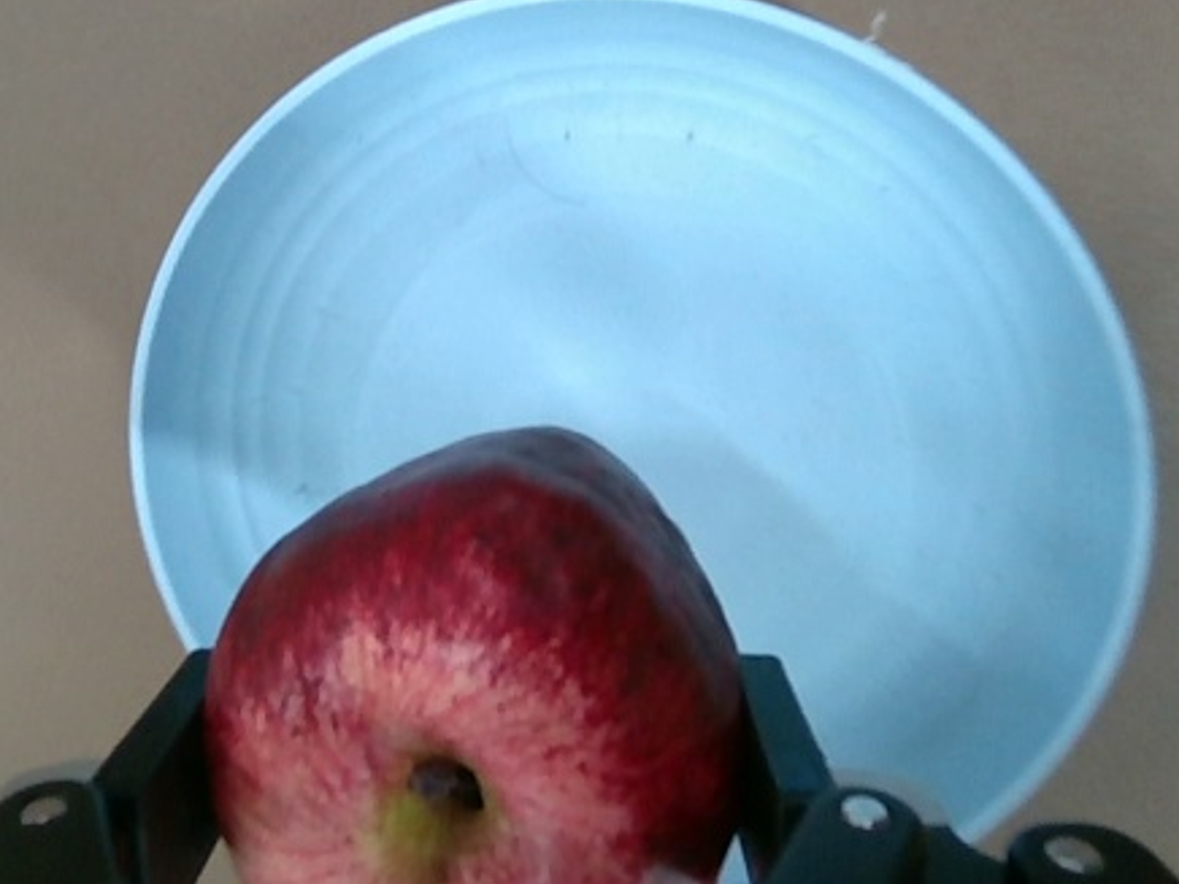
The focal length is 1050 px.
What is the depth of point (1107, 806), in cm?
23.4
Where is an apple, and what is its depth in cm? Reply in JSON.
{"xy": [471, 688], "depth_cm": 11.8}
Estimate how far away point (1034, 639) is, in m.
0.21
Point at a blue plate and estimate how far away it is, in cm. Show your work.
Pixel: (669, 223)
Edges: (170, 249), (1152, 489)
Apparent size = √((1152 − 170)² + (489 − 249)²) = 1011 px
True size ≈ 19.2 cm
Depth = focal length × true size ÷ apparent size = 1050 × 19.2 ÷ 1011 = 19.9 cm
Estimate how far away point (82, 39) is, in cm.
22.9
